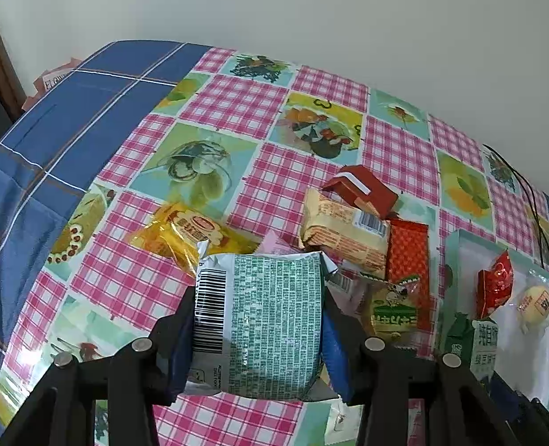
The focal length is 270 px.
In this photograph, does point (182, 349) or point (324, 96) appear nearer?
point (182, 349)

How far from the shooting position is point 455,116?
1.318 ft

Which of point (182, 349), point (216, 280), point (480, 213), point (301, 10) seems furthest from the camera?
point (301, 10)

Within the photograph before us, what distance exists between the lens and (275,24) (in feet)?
1.253

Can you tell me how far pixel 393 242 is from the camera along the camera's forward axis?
0.271 meters

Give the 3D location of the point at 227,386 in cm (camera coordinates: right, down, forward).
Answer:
(-1.6, 6.0, 8.6)

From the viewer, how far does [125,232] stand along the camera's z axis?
9.69 inches

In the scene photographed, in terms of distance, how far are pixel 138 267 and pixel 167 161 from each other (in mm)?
132

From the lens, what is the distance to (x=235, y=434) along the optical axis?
172 millimetres

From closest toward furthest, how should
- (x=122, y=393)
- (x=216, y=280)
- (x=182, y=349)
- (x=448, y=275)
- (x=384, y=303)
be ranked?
(x=122, y=393) < (x=182, y=349) < (x=216, y=280) < (x=384, y=303) < (x=448, y=275)

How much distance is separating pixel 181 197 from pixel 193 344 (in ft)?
0.677

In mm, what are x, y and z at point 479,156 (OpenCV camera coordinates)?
(381, -122, 389)

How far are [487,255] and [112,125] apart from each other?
0.546m

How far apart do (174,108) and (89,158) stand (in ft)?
0.446

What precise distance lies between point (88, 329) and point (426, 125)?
0.543 meters

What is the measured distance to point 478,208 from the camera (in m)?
0.328

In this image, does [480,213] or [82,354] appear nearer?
[82,354]

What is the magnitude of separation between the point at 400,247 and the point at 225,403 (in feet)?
0.745

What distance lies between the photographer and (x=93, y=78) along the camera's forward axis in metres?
0.374

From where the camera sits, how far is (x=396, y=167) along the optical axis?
1.098ft

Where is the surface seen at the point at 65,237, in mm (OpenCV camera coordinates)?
(-225, 16, 231)

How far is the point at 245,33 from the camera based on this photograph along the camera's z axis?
1.339 ft

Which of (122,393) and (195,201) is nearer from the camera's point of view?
(122,393)
